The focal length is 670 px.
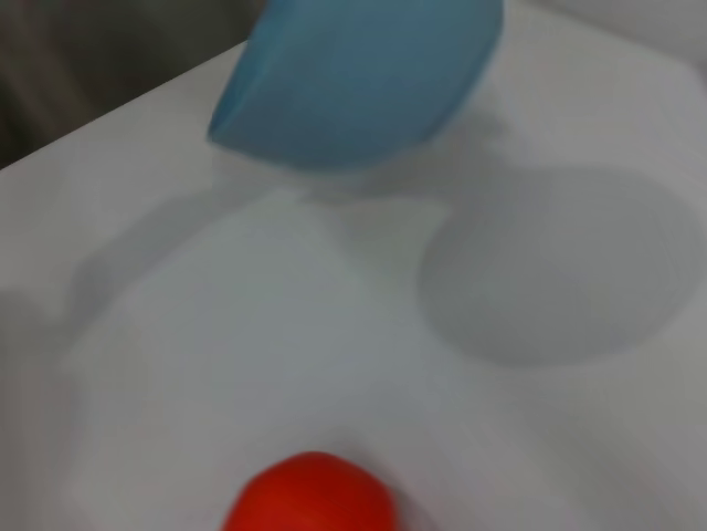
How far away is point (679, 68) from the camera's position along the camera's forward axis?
0.460 metres

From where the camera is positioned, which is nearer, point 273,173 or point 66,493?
point 66,493

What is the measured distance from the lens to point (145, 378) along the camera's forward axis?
39.9 cm

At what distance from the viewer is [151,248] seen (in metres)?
0.487

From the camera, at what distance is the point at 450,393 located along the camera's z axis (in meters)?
0.331

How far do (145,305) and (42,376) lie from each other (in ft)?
0.246

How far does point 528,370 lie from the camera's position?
12.90 inches

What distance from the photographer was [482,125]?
47.5cm

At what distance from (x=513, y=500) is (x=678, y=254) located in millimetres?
159

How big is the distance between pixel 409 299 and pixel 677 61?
26.2 cm

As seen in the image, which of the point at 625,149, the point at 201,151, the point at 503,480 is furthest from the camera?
the point at 201,151

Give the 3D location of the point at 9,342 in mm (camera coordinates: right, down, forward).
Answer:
(-240, 51, 461)

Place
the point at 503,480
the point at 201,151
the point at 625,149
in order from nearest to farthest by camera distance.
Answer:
1. the point at 503,480
2. the point at 625,149
3. the point at 201,151

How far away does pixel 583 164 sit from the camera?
419 millimetres

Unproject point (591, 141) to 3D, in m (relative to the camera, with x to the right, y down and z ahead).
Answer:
(0.148, -0.081, 0.432)

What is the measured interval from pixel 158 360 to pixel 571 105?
32.0cm

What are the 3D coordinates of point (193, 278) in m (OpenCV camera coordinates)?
(-0.112, 0.008, 0.451)

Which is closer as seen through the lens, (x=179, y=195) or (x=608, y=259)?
(x=608, y=259)

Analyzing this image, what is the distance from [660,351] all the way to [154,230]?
0.355 metres

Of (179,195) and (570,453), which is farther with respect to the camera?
(179,195)

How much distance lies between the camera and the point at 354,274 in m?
0.408

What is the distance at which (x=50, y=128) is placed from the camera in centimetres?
105.3

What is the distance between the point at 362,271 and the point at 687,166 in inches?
7.85
